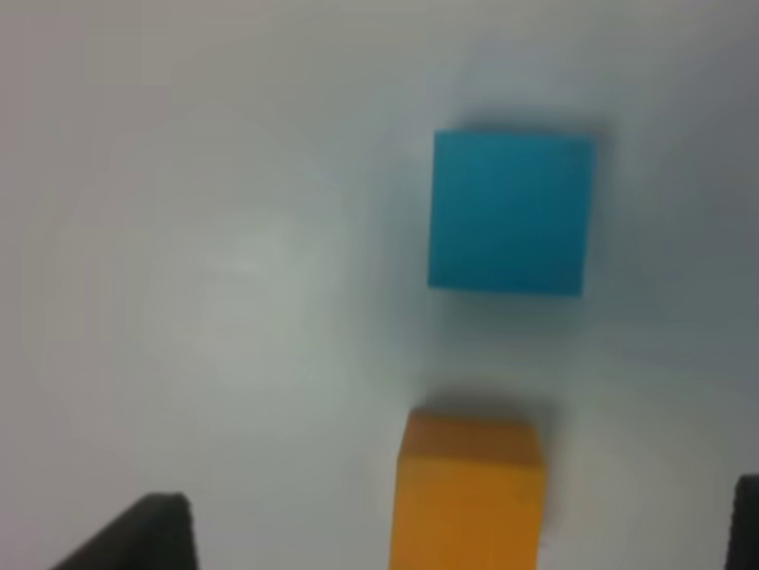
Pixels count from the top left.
[request] how far is the blue cube at <509, 209> in front of gripper along the direction its pointing
Use mm.
[reply] 90 mm
[request] In the wrist camera image, what side-to-side and up-down translation aligns the tool tip with the blue cube at <509, 209> (mm)?
[reply] 20 mm to the right and 23 mm up
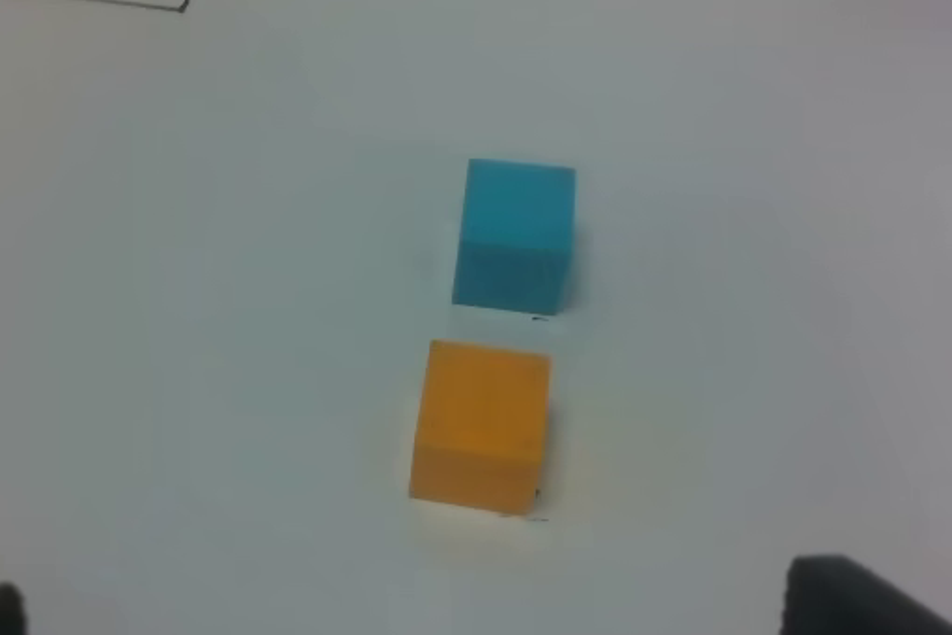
[request] how far is the orange cube at <480, 423> in front of gripper along the direction its pointing
Use mm.
[reply] 213 mm
